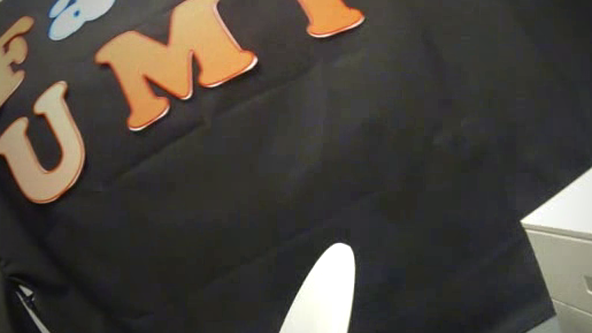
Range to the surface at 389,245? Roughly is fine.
0.97 m
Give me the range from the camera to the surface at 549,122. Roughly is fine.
0.99 m
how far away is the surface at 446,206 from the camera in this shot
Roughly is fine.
0.98 m
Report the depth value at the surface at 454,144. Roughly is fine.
0.99 m
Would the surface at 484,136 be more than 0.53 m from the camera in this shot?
Yes
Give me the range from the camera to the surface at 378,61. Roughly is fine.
0.98 m
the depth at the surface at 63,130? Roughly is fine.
0.94 m
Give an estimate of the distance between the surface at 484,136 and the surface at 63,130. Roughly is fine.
1.21 m
